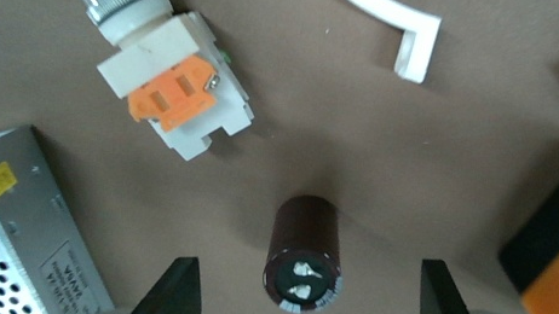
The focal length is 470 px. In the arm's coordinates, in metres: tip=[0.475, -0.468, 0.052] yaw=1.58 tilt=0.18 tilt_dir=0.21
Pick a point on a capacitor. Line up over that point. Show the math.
Capacitor: pixel (301, 254)
Where the gripper would land: (310, 275)
Gap right in the image ≈ -0.003 m
Gap up in the image ≈ 0.008 m
Image right, in the arm's axes = (cos(yaw), sin(yaw)) = (cos(1.58), sin(1.58)) = (-0.009, 1.000)
Image up, in the arm's axes = (-sin(yaw), cos(yaw)) = (-1.000, -0.009)
Move = gap right · image right + gap up · image up = -0.003 · (-0.009, 1.000) + 0.008 · (-1.000, -0.009) = (-0.008, -0.003) m
New position = tip + move = (0.475, -0.468) + (-0.008, -0.003) = (0.467, -0.471) m
Length of the move = √((-0.008)² + (-0.003)²) = 0.009 m
Already lined up (within 0.02 m)? 0.009 < 0.02, so yes
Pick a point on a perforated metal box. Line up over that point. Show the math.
Perforated metal box: pixel (15, 233)
Where the gripper would land: (310, 275)
Gap right in the image ≈ -0.114 m
Gap up in the image ≈ 0.014 m
Image right, in the arm's axes = (cos(yaw), sin(yaw)) = (cos(1.58), sin(1.58)) = (-0.009, 1.000)
Image up, in the arm's axes = (-sin(yaw), cos(yaw)) = (-1.000, -0.009)
Move = gap right · image right + gap up · image up = -0.114 · (-0.009, 1.000) + 0.014 · (-1.000, -0.009) = (-0.013, -0.114) m
New position = tip + move = (0.475, -0.468) + (-0.013, -0.114) = (0.462, -0.582) m
Length of the move = √((-0.013)² + (-0.114)²) = 0.115 m
Already lined up (within 0.02 m)? 0.115 ≥ 0.02, so no
